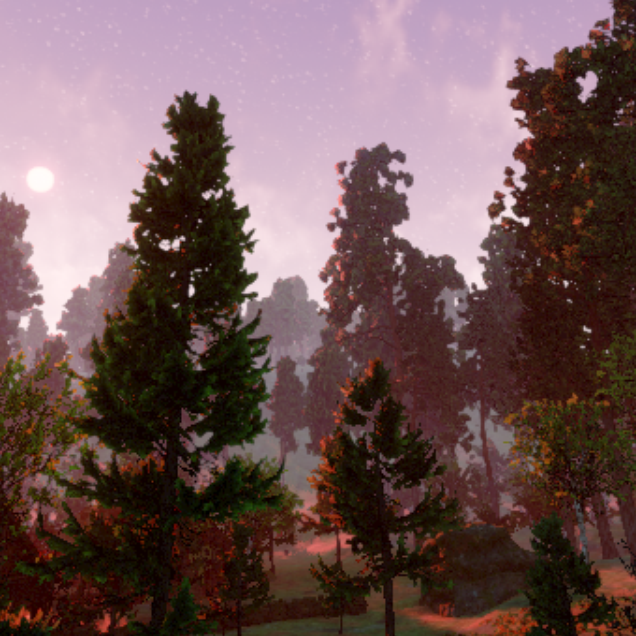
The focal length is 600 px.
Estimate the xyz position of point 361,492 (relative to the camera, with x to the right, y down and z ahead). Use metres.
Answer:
(2.22, 8.64, 32.05)

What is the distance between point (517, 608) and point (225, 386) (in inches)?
906

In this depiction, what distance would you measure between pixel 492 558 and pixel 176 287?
88.6 feet

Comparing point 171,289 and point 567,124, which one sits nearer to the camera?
point 171,289

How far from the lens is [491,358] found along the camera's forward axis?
71482mm

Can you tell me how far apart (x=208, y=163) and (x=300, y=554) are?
64728mm

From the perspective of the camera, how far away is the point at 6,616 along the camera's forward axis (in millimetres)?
11212

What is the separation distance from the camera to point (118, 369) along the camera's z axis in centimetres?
2134

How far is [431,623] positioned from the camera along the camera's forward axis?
1515 inches

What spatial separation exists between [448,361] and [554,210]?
24415mm

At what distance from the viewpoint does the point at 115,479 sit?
75.0ft

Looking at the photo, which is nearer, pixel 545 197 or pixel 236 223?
pixel 236 223

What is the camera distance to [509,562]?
3912 centimetres

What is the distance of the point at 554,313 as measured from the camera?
5514 centimetres

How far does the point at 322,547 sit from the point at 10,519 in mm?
53931

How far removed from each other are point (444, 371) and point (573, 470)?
40.4 m

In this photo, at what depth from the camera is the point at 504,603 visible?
3694cm

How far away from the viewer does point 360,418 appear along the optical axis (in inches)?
1257

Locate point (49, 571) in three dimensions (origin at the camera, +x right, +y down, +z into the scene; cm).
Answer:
(-833, 767, 1973)

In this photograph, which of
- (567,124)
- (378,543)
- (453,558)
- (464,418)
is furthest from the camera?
(464,418)

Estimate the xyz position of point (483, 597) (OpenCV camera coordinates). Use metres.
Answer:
(9.84, 16.26, 38.39)

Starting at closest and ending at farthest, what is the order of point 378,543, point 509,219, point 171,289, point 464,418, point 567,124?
point 171,289
point 378,543
point 567,124
point 509,219
point 464,418

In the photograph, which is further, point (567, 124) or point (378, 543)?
point (567, 124)
